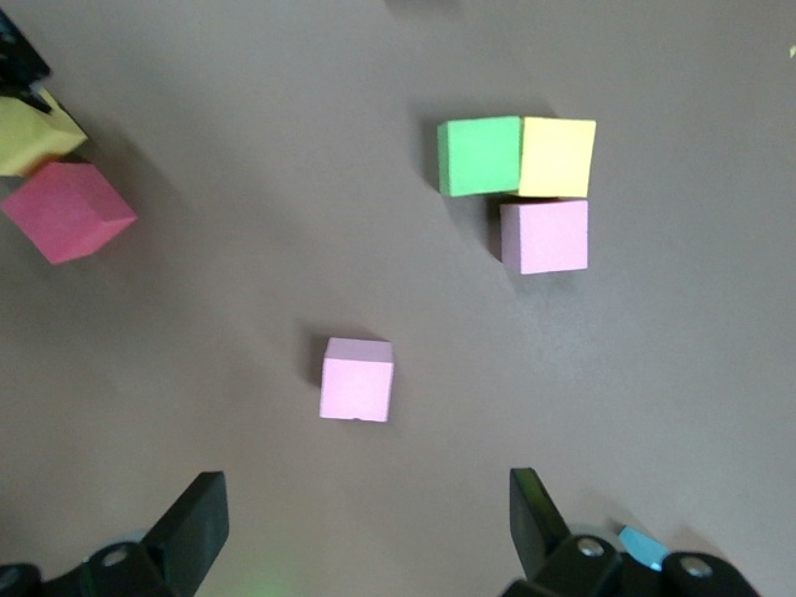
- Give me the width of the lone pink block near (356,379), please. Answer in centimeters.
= 6.3
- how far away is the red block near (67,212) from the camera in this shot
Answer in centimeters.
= 38.7
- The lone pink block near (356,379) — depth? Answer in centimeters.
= 43.8
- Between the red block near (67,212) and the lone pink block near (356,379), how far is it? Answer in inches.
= 10.9
